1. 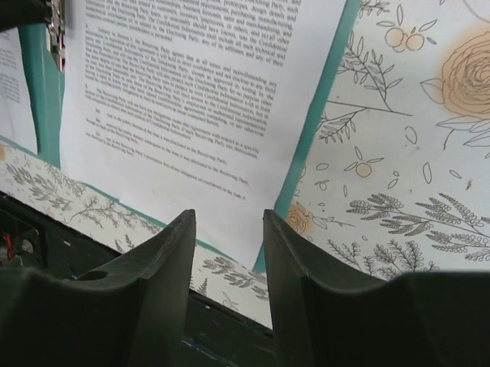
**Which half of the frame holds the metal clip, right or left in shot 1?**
left

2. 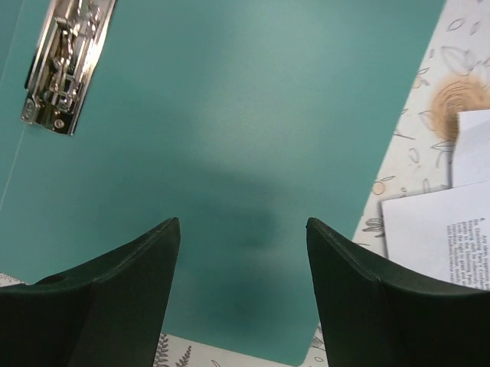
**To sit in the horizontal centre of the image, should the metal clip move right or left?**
right

